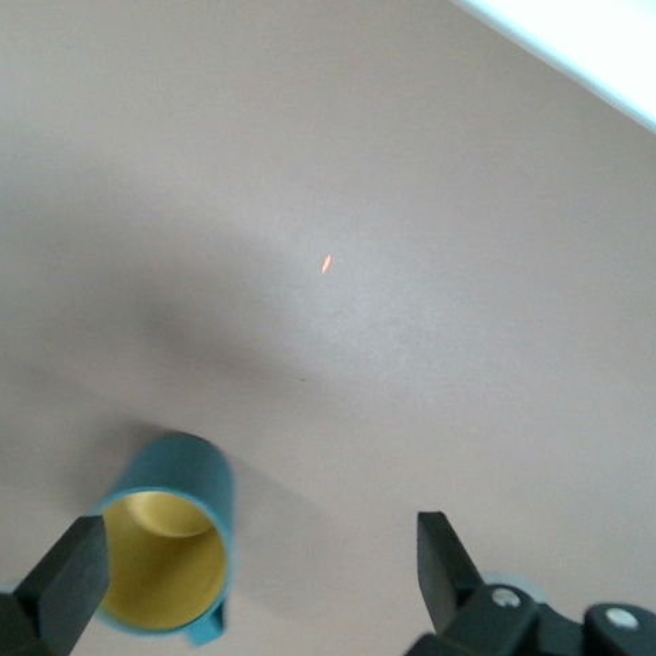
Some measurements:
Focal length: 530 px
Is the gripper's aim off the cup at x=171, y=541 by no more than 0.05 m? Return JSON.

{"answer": false}

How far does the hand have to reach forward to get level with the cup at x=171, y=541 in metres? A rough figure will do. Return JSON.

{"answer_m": 0.18}

